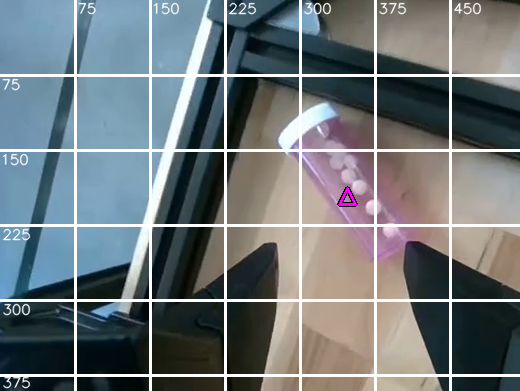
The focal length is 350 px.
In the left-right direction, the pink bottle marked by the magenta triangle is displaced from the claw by 4 mm right.
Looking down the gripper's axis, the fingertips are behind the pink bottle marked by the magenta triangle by 43 mm.
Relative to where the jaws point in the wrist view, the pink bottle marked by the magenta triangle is 3 mm up.
